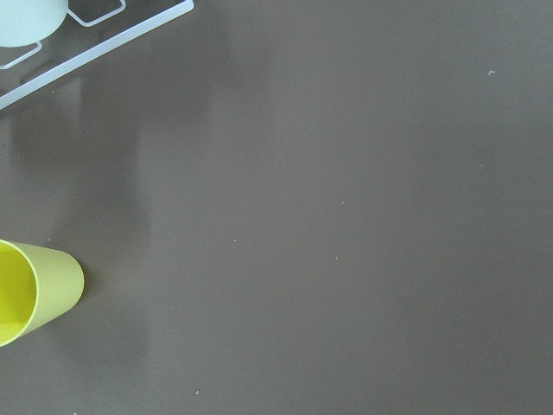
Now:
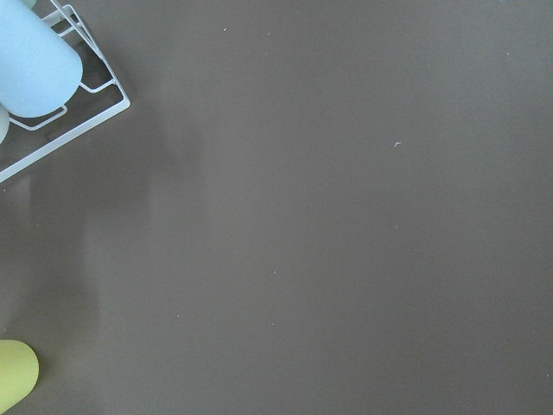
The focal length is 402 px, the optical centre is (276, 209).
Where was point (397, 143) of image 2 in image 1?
[490, 72]
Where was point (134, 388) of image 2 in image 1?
[183, 312]
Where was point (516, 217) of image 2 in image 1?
out of view
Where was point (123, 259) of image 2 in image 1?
[178, 176]
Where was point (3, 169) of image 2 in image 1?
[51, 69]
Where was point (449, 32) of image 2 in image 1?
out of view
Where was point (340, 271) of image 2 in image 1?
[414, 209]
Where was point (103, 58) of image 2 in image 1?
out of view
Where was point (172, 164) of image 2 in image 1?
[236, 77]
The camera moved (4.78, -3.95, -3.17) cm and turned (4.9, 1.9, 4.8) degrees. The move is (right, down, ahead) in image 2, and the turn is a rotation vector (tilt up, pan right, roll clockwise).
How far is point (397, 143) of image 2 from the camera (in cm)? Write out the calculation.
Same point in image 1: (490, 72)
Lens distortion: small
With the camera's turn undone = (490, 72) rotated by (-4.9, -1.9, -4.8) degrees = (458, 95)
Parallax in x = 458 - 397 = 61 px
Pixels from centre = 458 - 276 = 182 px
Depth = (focal length * move right - pixels from centre * move ahead) / parallax = (402 * 4.78 - 182 * (-3.17)) / 61 = (1921.56 - (-576.94)) / 61 = 2498.5 / 61 = 41.0 cm
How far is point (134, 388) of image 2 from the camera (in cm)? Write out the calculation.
Same point in image 1: (183, 312)
Lens distortion: small
With the camera's turn undone = (183, 312) rotated by (-4.9, -1.9, -4.8) degrees = (177, 359)
Parallax in x = 177 - 134 = 43 px
Pixels from centre = 177 - 276 = -99 px
Depth = (focal length * move right - pixels from centre * move ahead) / parallax = (402 * 4.78 - (-99) * (-3.17)) / 43 = (1921.56 - 313.83) / 43 = 1607.73 / 43 = 37.4 cm
